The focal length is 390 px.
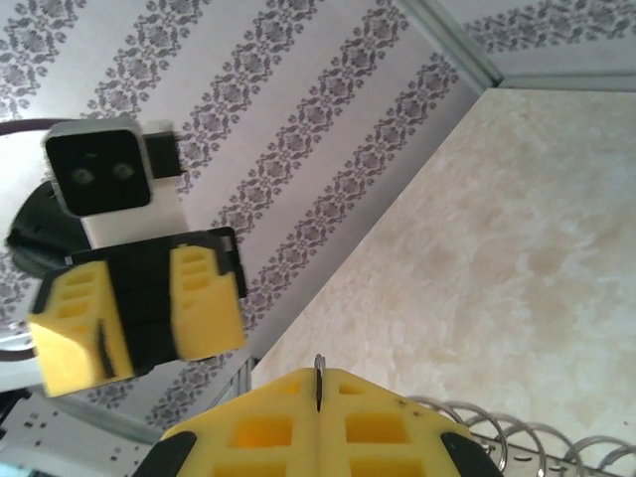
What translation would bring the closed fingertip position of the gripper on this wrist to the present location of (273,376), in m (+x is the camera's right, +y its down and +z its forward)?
(-0.083, 0.211, 0.627)

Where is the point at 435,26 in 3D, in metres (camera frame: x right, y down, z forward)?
(0.196, -0.362, 0.648)

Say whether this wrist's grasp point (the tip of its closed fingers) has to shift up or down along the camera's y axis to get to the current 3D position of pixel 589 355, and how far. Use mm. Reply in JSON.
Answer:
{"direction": "down", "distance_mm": 55}

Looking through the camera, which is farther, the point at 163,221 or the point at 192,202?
the point at 192,202

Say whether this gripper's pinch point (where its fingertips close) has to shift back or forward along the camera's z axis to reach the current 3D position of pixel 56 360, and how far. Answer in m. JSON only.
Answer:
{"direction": "forward", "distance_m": 0.049}

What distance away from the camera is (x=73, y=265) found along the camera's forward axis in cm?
18.9

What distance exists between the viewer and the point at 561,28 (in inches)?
18.84

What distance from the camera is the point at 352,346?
1.892 feet

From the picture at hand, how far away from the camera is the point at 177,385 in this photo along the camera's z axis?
852 mm

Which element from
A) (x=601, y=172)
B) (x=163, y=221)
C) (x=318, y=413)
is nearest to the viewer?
(x=318, y=413)

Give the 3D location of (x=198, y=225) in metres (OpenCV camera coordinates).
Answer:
(-0.224, -0.033, 0.730)

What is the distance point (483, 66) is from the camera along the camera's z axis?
678 mm

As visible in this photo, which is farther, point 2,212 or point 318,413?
point 2,212

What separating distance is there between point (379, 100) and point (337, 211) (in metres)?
0.216

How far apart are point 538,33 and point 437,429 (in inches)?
24.24

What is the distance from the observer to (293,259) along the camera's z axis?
78.8cm

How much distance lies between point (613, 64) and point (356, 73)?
0.366 metres

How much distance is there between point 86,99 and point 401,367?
2.045 ft

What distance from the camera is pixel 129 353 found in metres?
0.201

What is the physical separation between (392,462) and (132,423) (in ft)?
3.184

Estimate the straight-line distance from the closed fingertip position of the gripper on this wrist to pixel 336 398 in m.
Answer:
0.019

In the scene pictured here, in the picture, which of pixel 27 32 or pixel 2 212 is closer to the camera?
pixel 27 32

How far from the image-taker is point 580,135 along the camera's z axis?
1.452 ft

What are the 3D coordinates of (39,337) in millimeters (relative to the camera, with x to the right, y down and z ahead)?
(-104, 35, 144)

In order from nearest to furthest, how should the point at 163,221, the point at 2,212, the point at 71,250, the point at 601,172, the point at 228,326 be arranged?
the point at 228,326 → the point at 163,221 → the point at 71,250 → the point at 601,172 → the point at 2,212

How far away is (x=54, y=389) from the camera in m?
0.146

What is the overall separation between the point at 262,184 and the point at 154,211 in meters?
0.520
